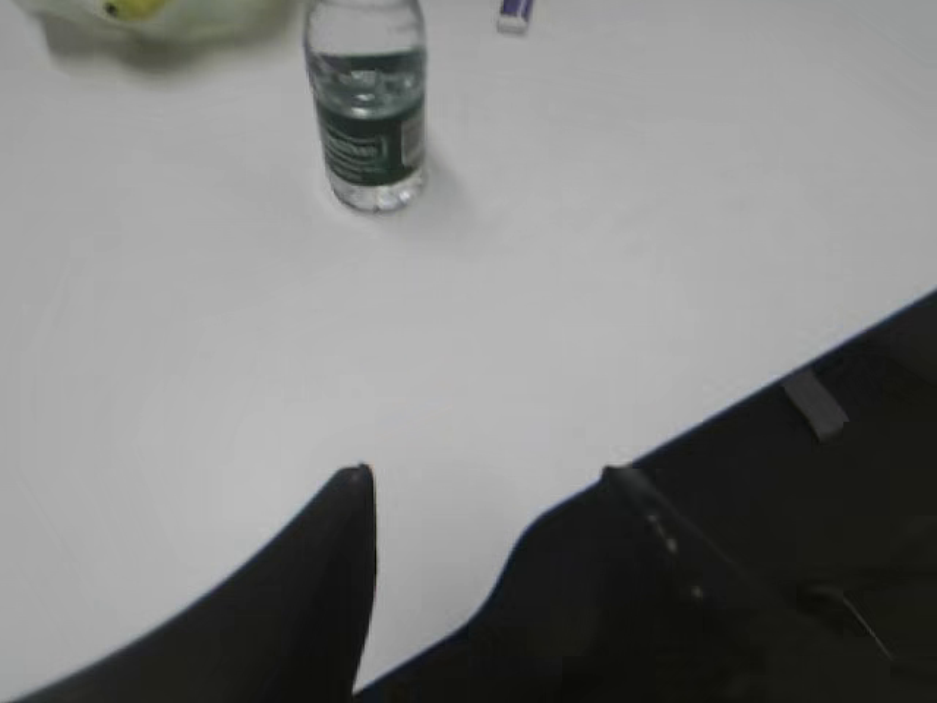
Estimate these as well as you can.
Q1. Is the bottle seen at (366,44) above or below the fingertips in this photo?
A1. above

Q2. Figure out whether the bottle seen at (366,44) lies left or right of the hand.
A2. left

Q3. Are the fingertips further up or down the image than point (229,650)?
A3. up

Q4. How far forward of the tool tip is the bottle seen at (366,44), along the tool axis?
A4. 0.230 meters

